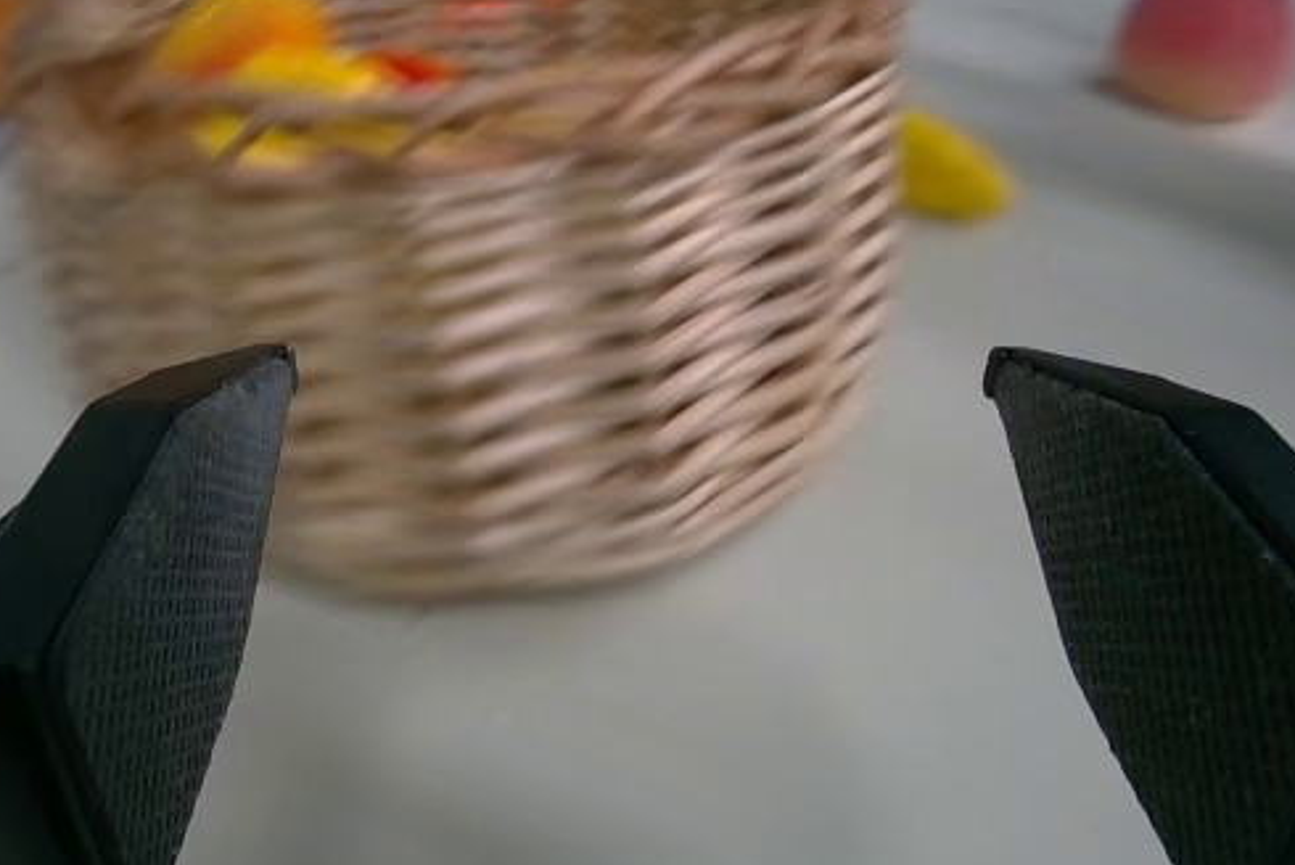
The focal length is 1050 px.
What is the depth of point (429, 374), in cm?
17.9
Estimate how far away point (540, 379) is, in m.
0.182
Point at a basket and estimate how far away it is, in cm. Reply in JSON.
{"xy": [582, 316], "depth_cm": 17.8}
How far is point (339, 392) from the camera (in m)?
0.183
